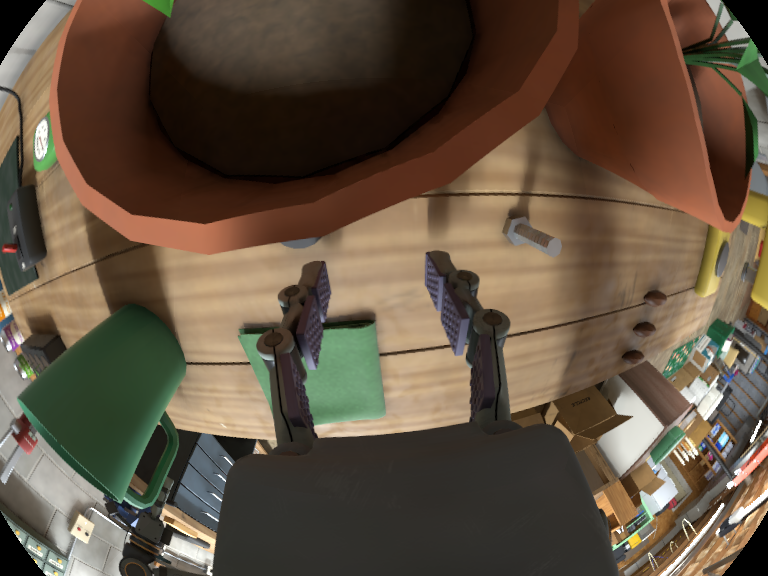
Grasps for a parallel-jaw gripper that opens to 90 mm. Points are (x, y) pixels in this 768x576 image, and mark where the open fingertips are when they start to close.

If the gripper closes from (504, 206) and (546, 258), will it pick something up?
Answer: Yes

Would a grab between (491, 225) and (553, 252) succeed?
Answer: Yes

